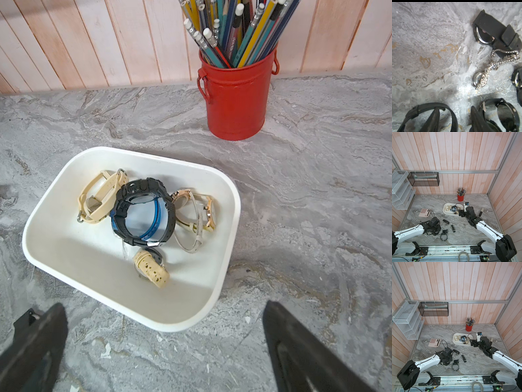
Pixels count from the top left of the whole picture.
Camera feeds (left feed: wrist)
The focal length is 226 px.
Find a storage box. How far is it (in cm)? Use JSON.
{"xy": [103, 264], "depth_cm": 30.4}
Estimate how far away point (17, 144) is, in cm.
51.5
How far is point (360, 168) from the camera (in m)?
0.291
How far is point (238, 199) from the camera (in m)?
0.235
